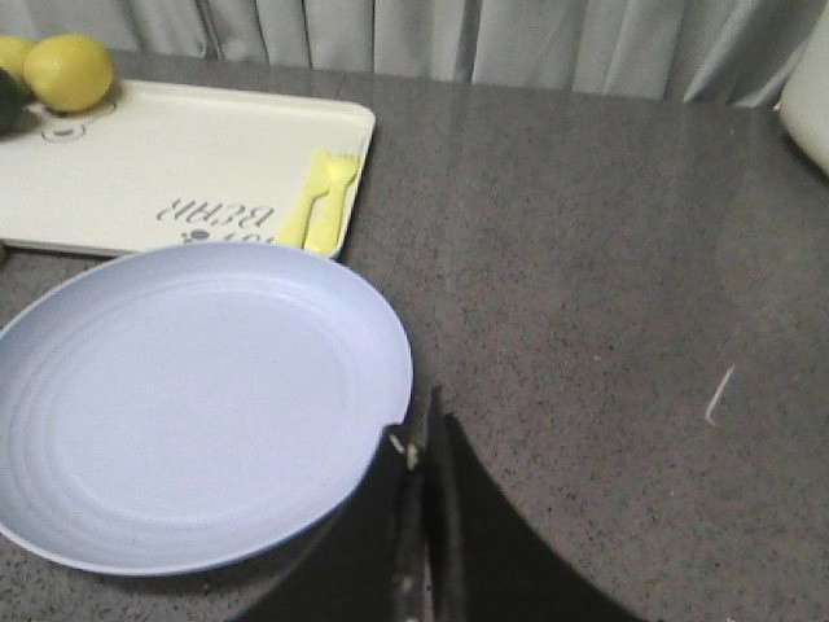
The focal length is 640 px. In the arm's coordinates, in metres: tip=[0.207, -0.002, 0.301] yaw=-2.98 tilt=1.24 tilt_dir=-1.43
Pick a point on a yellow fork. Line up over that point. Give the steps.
Yellow fork: at (337, 185)
Going straight down, the gripper lands: below the image
Gap right in the image ≈ -0.058 m
Gap up in the image ≈ 0.391 m
Image right, in the arm's axes = (cos(yaw), sin(yaw)) = (cos(-2.98), sin(-2.98)) = (-0.987, -0.161)
Image up, in the arm's axes = (-sin(yaw), cos(yaw)) = (0.161, -0.987)
Move = gap right * image right + gap up * image up = -0.058 * (-0.987, -0.161) + 0.391 * (0.161, -0.987) = (0.120, -0.377) m
New position = tip + move = (0.207, -0.002) + (0.120, -0.377) = (0.327, -0.379) m
Length of the move = sqrt(0.120^2 + (-0.377)^2) = 0.396 m
Lined up already (within 0.02 m)? 0.396 >= 0.02, so no
